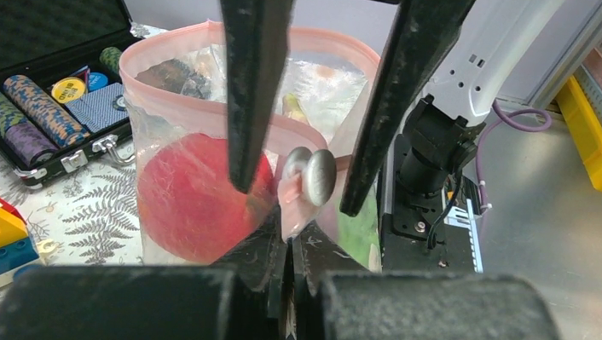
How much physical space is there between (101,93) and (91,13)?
0.173m

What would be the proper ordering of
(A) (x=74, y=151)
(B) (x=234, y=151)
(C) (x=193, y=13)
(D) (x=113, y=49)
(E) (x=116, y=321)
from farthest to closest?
(C) (x=193, y=13) → (D) (x=113, y=49) → (A) (x=74, y=151) → (B) (x=234, y=151) → (E) (x=116, y=321)

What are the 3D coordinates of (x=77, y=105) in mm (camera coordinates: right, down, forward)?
(-334, -97, 536)

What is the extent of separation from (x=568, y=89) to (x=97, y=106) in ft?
2.782

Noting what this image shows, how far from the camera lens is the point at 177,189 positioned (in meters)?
0.172

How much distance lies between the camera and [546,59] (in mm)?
684

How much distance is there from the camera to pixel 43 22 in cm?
57.2

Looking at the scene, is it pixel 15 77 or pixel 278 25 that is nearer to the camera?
pixel 278 25

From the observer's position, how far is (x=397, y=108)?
8.4cm

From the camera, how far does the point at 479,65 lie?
39.2cm

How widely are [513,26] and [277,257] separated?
0.384 metres

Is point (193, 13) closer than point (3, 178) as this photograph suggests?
No

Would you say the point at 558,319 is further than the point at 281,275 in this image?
Yes

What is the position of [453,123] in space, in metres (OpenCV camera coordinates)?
(0.177, -0.054, 0.427)

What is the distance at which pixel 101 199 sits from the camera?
0.464m

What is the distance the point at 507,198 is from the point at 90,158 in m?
0.606

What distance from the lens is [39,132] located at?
0.476 m

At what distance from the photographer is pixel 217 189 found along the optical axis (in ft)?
0.556

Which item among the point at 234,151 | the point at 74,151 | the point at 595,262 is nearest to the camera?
the point at 234,151

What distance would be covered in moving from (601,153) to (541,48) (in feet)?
0.725

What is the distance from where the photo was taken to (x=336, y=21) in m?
0.718

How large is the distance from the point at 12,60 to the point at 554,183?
881 millimetres

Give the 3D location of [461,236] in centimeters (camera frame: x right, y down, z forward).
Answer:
(21.6, 9.0, 49.7)
